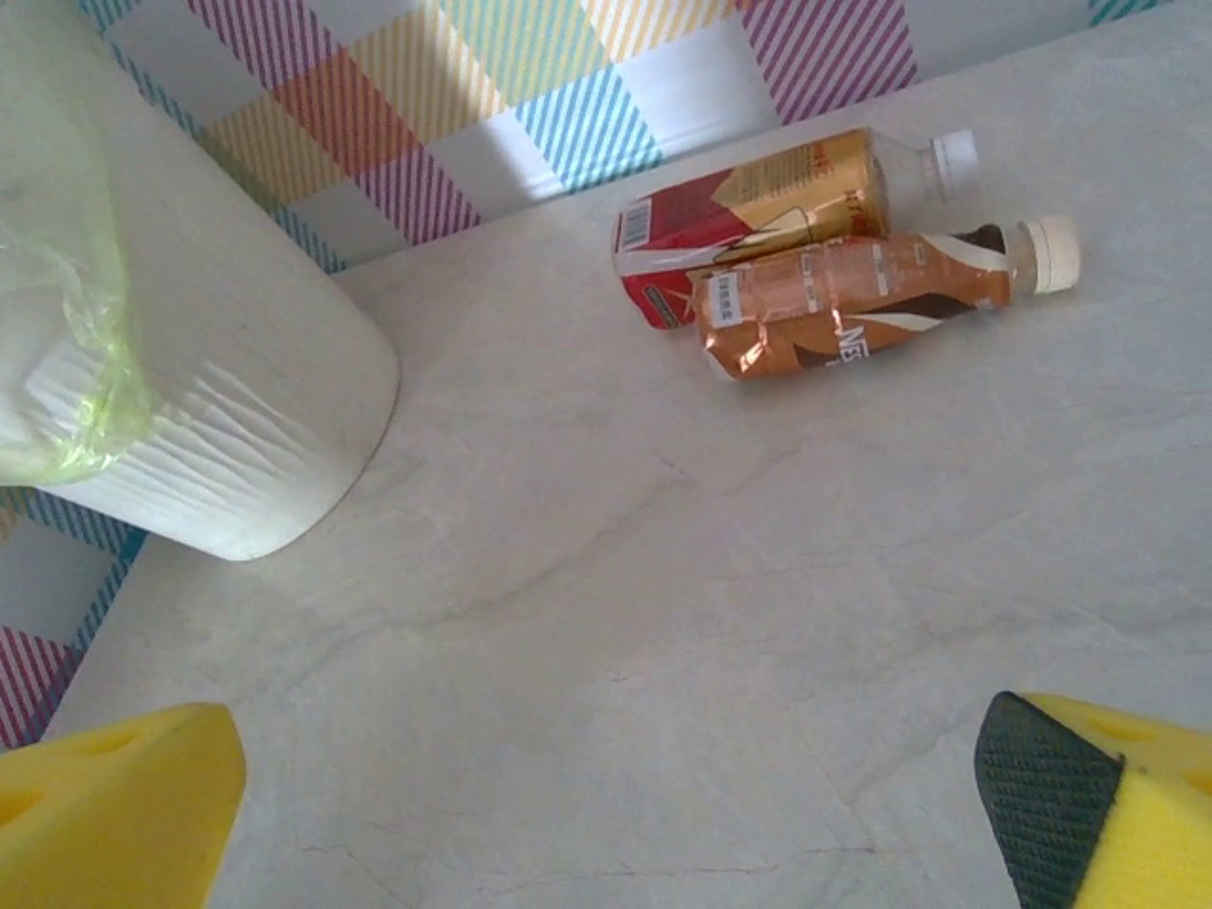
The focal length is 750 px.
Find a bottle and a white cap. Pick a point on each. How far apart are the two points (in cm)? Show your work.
Bottle: at (826, 303), depth ≈ 33.0 cm
White cap: at (1053, 235), depth ≈ 31.1 cm
Offset across the image ≈ 9.4 cm
Depth offset = 33.0 − 31.1 = 1.9 cm
Total distance = √(offset across the image² + depth offset²) = √(9.4² + 1.9²) = 9.6 cm
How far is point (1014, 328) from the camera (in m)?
0.334
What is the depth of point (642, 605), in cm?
36.0
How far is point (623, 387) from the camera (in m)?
0.443
